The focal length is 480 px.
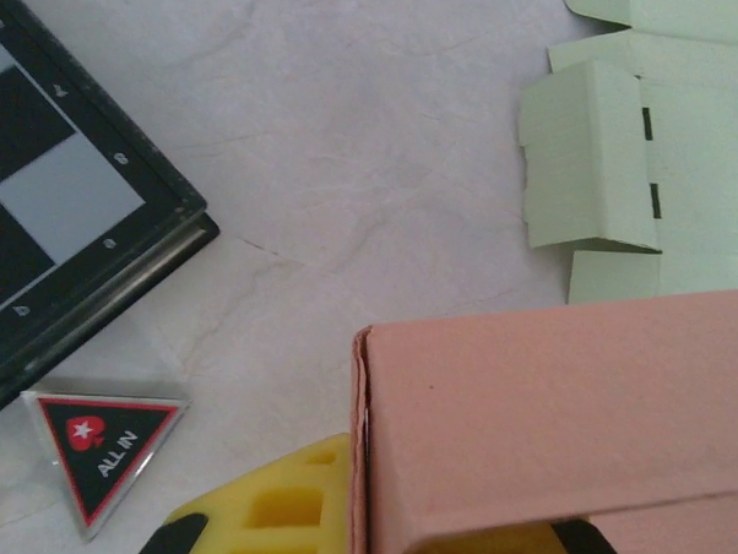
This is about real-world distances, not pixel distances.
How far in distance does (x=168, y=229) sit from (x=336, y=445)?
0.464ft

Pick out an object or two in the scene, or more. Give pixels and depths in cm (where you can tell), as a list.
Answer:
- flat pale green carton blank (672, 145): 26.5 cm
- box (562, 413)
- black-and-white checkerboard (59, 218): 18.9 cm

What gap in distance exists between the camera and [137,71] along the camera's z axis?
9.82 inches

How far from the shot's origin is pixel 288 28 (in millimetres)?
268

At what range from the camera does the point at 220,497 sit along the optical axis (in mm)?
67

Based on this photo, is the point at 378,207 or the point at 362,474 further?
the point at 378,207

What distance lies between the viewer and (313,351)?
236mm

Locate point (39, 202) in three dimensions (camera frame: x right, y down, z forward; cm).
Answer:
(-13.0, -2.9, 19.0)

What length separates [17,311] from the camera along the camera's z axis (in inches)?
7.11

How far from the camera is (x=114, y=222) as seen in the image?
0.19 metres

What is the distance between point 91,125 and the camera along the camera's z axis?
0.20 m

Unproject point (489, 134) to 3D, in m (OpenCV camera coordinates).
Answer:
(0.069, -0.082, 0.275)

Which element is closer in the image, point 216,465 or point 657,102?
point 216,465

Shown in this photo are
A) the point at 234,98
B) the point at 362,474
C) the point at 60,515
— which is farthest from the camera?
the point at 234,98

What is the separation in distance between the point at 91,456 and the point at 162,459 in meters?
0.03

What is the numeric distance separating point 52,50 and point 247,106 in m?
0.09

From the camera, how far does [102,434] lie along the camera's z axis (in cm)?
20.7

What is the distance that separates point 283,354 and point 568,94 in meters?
0.20
